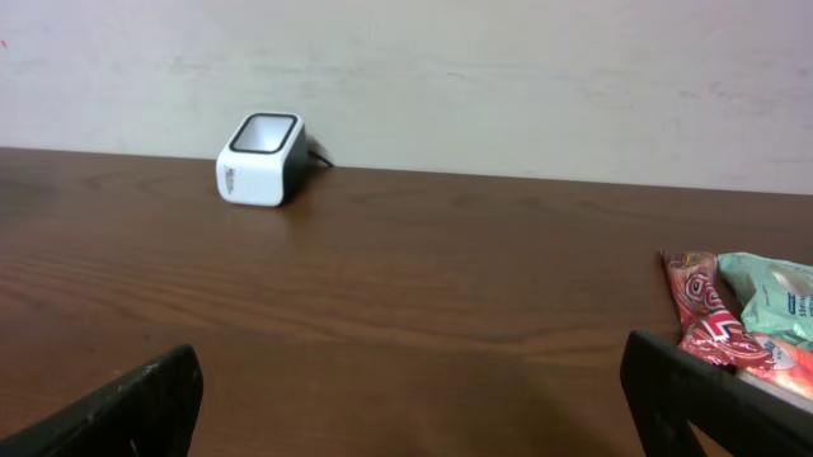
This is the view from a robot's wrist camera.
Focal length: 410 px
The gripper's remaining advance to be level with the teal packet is 221 mm.
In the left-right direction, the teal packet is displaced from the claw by 307 mm to the right.
